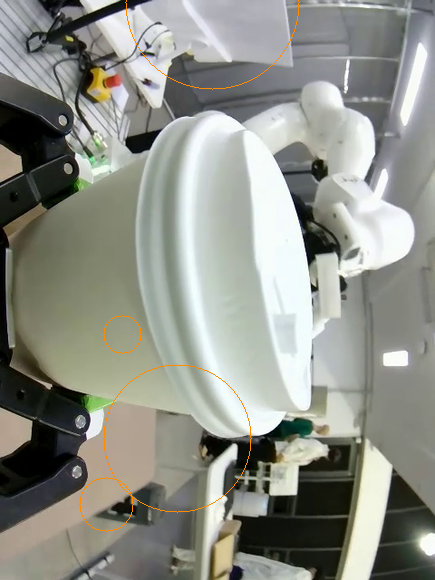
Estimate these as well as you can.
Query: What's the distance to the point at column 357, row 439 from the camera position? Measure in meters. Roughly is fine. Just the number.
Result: 5.4
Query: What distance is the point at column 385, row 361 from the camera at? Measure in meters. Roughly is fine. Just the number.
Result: 4.5
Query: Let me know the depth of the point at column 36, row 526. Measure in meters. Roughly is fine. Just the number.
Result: 0.4
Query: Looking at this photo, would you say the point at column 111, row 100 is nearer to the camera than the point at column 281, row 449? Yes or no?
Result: yes
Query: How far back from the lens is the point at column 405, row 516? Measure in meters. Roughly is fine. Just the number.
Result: 4.4
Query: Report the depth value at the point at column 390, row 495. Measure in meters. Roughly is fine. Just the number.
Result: 4.6
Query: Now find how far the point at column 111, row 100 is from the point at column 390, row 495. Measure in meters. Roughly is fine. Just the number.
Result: 6.9
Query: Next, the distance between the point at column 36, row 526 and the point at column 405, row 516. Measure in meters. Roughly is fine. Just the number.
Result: 6.9
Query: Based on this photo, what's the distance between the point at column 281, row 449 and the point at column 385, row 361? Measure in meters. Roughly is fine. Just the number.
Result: 2.2
